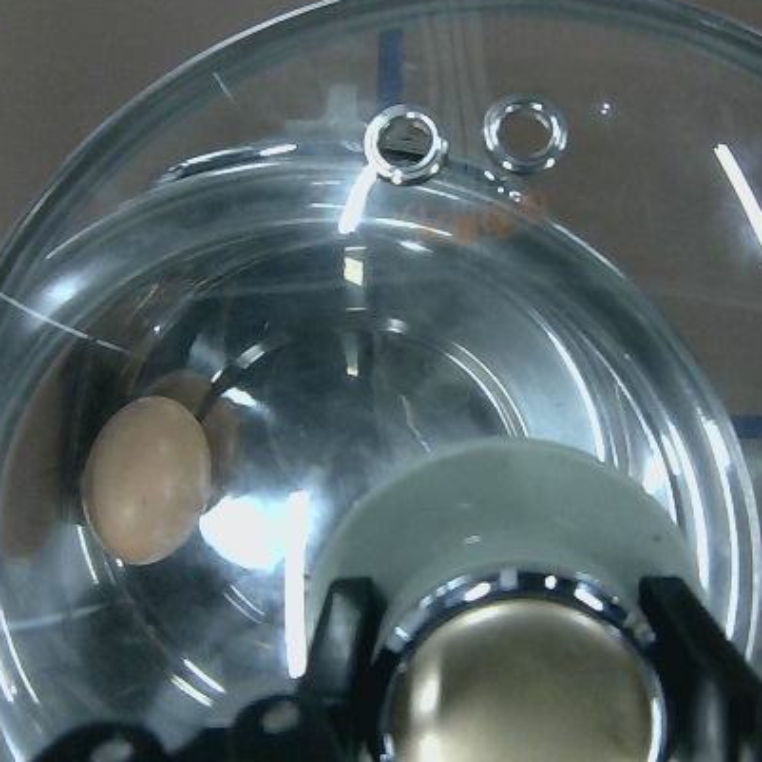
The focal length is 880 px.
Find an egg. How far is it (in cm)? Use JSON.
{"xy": [147, 472], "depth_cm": 23.7}
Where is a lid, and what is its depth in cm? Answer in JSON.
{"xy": [624, 230], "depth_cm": 35.5}
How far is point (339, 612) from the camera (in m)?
0.140
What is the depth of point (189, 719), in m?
0.245
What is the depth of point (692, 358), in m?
0.256
